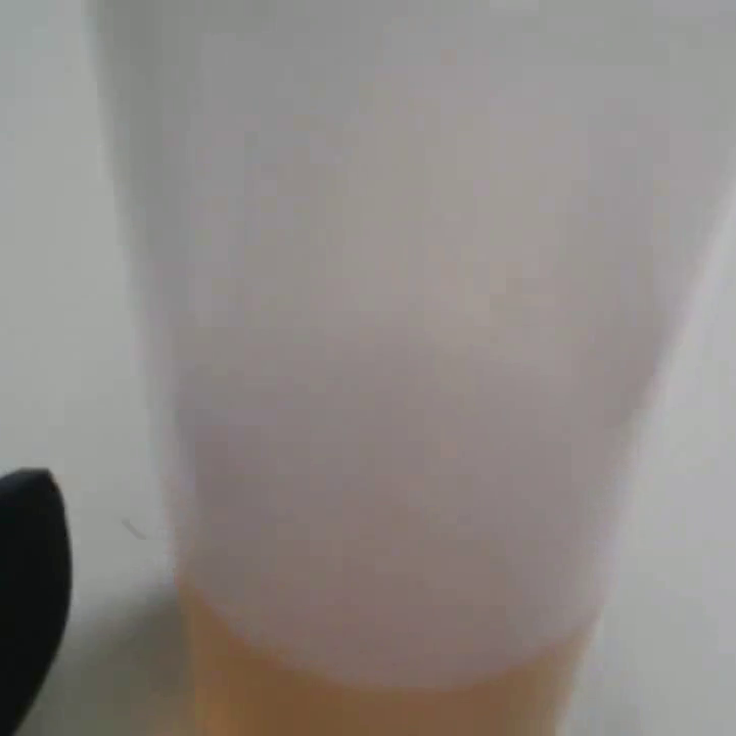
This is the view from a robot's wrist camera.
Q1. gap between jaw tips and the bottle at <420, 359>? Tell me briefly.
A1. The gap between the jaw tips and the bottle at <420, 359> is about 11.0 centimetres.

